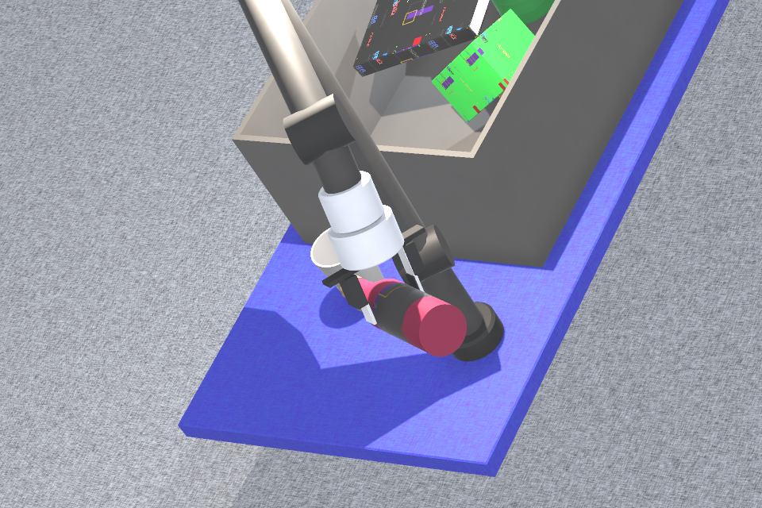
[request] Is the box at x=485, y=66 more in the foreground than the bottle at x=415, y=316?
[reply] no
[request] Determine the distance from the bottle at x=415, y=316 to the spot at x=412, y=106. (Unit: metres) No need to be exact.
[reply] 1.0
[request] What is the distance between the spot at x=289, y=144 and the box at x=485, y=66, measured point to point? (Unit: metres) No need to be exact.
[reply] 0.3
